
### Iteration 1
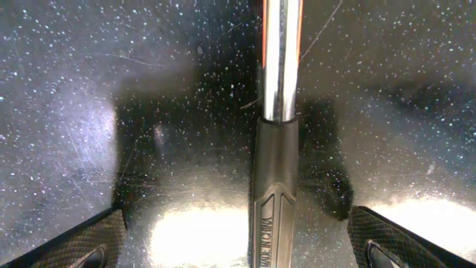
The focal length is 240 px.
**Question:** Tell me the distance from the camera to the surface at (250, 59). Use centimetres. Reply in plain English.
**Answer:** The estimated depth of the surface at (250, 59) from the camera is 7.7 cm.

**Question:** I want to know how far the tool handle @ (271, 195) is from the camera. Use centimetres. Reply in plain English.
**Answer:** Relative to the camera, the tool handle @ (271, 195) sits at a depth of 8.5 cm.

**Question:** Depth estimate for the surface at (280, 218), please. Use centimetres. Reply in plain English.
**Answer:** In camera coordinates, the surface at (280, 218) has a depth of 8.8 cm.


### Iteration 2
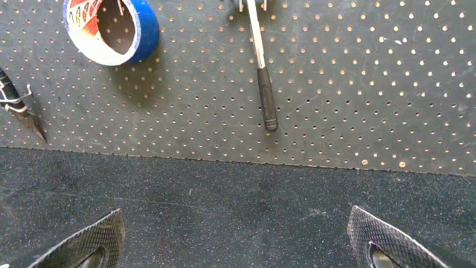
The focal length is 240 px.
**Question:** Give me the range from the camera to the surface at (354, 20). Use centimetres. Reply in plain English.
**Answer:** Judging by eye, the surface at (354, 20) is 27.4 cm from the camera.

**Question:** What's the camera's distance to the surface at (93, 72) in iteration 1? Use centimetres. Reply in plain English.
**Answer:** The camera is separated from the surface at (93, 72) in iteration 1 by 7.6 cm.

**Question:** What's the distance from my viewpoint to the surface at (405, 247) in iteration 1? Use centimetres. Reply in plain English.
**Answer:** The camera sees the surface at (405, 247) in iteration 1 at a depth of 6.9 cm.

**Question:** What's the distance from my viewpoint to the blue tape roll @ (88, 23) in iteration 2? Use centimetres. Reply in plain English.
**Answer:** Looking through the camera, the blue tape roll @ (88, 23) in iteration 2 is about 29.4 cm away.

